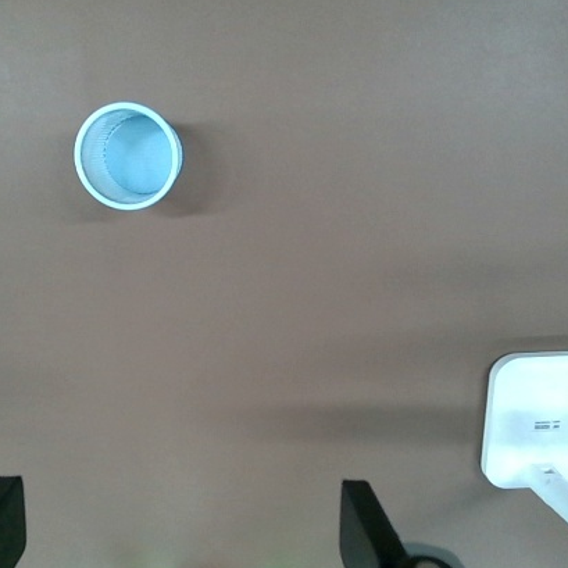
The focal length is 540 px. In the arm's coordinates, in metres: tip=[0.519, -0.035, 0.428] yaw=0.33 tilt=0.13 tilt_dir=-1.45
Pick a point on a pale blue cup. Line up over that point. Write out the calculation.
Pale blue cup: pixel (129, 156)
Where the gripper would land: (220, 257)
Error right in the picture ≈ -0.091 m
Error up in the picture ≈ 0.106 m
Picture right, in the arm's axes = (cos(yaw), sin(yaw)) = (cos(0.33), sin(0.33)) = (0.946, 0.324)
Picture up, in the arm's axes = (-sin(yaw), cos(yaw)) = (-0.324, 0.946)
Move = error right × picture right + error up × picture up = -0.091 × (0.946, 0.324) + 0.106 × (-0.324, 0.946) = (-0.120, 0.071) m
New position = tip + move = (0.519, -0.035) + (-0.120, 0.071) = (0.399, 0.036) m
Distance to move = √((-0.120)² + 0.071²) = 0.139 m
Lined up before moving (within 0.02 m)? 0.139 ≥ 0.02, so no
